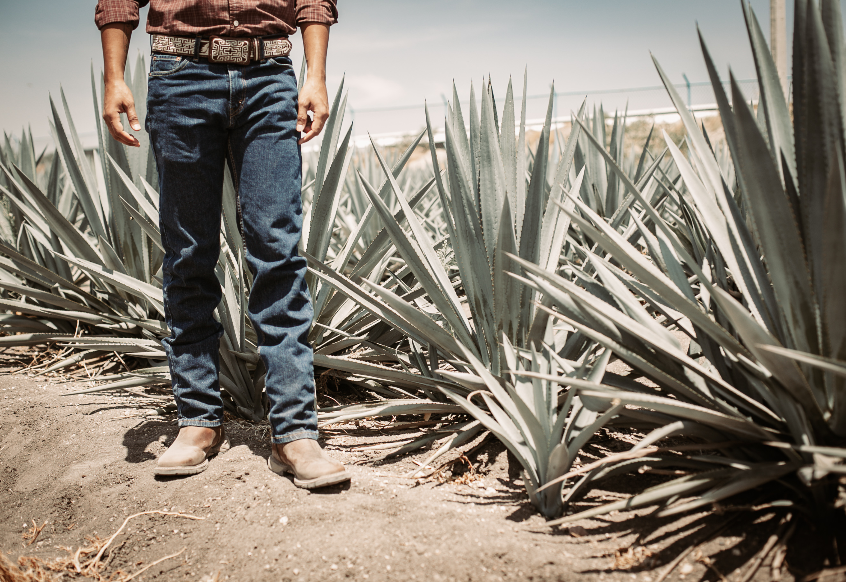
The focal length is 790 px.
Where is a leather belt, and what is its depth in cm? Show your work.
Position in the image: (224, 48)
Edges: (151, 46), (290, 50)
Size in the image = sqrt((290 - 151)**2 + (50 - 46)**2) = 139 px
Physical size ~ 35.1 cm
Depth = focal length * physical size / size in the image = 790 * 35.1 / 139 = 199.5 cm
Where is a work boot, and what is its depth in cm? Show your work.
Position in the image: (306, 464)
Edges: (272, 453), (349, 478)
Size in the image = sqrt((349 - 272)**2 + (478 - 453)**2) = 81 px
Physical size ~ 19.9 cm
Depth = focal length * physical size / size in the image = 790 * 19.9 / 81 = 194.1 cm
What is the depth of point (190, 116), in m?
1.993
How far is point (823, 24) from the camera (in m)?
1.541
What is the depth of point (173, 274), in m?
2.094
